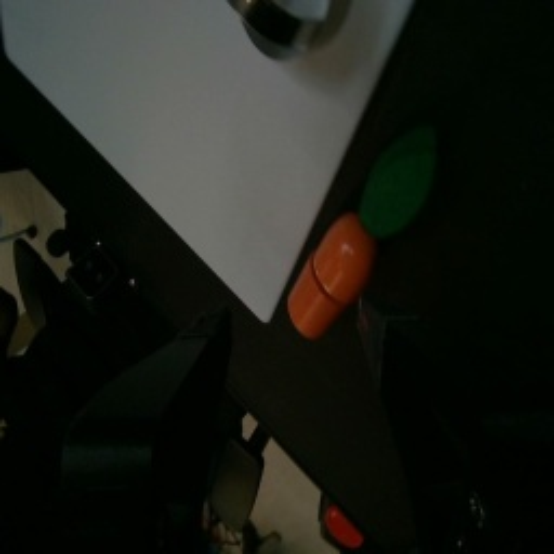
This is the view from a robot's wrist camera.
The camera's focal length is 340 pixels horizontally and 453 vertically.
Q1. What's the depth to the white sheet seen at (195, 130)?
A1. It's about 28 cm away.

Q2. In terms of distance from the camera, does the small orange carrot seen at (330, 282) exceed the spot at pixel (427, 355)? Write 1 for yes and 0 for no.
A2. 1

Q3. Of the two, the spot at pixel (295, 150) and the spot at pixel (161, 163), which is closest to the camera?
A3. That would be the spot at pixel (295, 150).

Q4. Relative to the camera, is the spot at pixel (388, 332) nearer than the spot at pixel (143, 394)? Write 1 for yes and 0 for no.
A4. 0

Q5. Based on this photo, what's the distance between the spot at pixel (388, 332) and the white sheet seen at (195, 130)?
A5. approx 22 cm

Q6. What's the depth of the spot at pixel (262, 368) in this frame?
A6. That's 34 cm.

